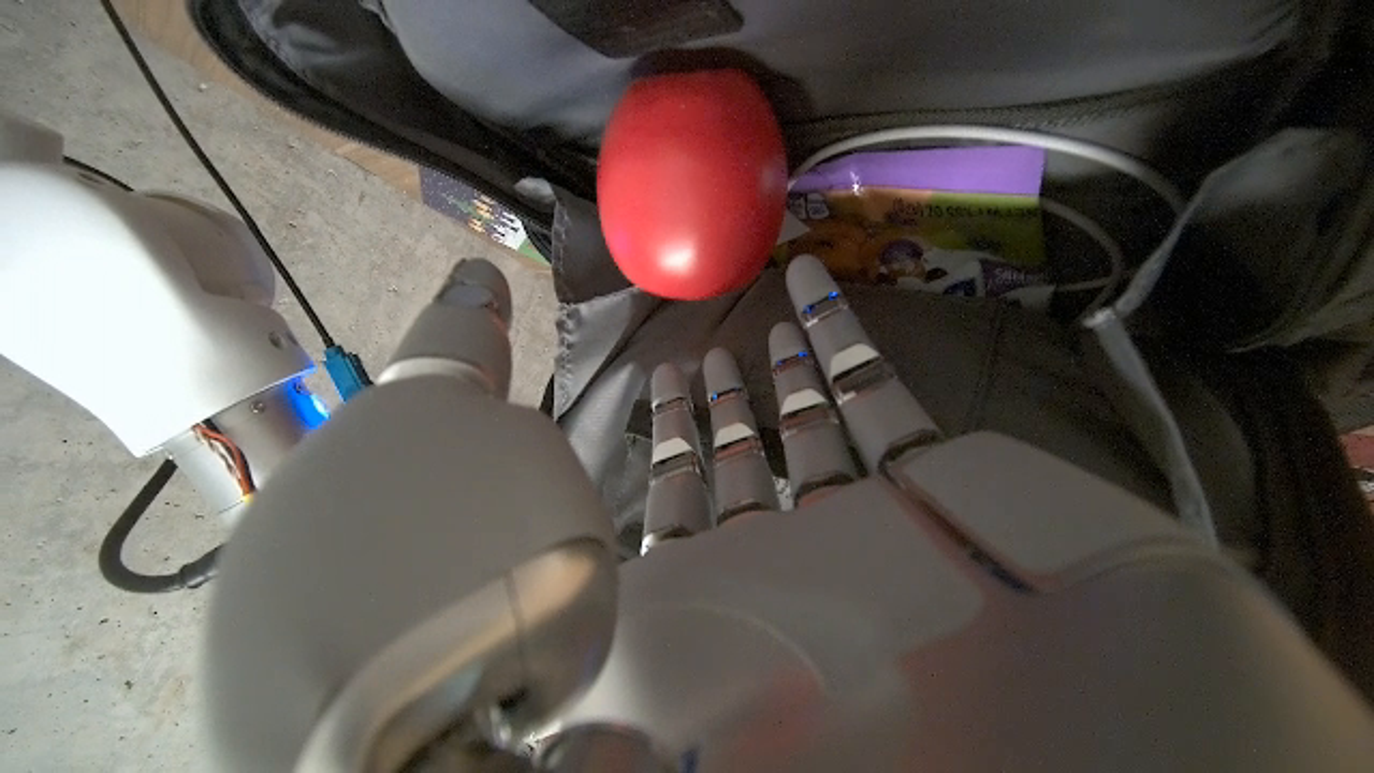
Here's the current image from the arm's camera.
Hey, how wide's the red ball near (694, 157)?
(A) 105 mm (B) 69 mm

B

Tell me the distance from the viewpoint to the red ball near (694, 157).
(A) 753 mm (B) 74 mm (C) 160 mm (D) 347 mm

C

